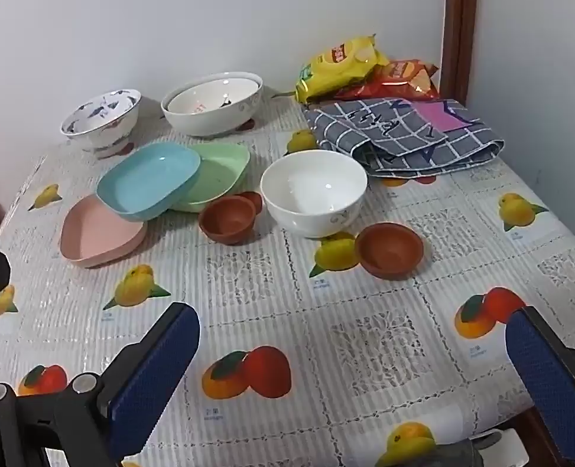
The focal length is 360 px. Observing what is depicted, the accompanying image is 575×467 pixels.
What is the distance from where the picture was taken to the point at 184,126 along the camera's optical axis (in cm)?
59.6

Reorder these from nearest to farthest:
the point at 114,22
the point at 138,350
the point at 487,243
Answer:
the point at 138,350
the point at 487,243
the point at 114,22

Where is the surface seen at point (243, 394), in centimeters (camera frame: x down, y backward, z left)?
(14.4, -30.6, 4.4)

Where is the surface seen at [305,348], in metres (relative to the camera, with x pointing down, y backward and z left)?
(0.108, -0.332, -0.015)

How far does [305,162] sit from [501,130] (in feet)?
1.577

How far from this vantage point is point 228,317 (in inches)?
14.36

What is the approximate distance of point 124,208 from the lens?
0.468 metres

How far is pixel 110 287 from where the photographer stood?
41.4 cm

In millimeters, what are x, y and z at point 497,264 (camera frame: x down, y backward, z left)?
(39, -361, -233)

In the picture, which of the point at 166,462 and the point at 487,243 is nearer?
the point at 166,462

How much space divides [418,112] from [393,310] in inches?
14.09

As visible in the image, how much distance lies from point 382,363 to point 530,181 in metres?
0.526

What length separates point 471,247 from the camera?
0.383m

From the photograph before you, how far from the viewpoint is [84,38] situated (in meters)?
0.605

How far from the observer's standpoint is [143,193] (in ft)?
1.587

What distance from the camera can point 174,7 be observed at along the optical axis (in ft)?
1.991

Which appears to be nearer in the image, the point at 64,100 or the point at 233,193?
the point at 233,193

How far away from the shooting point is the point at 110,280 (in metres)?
0.423

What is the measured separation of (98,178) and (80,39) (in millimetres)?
320

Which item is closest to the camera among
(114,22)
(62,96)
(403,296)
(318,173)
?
(403,296)

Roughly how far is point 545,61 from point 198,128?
24.36 inches

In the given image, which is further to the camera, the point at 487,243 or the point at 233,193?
the point at 233,193

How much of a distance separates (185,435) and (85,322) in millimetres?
187
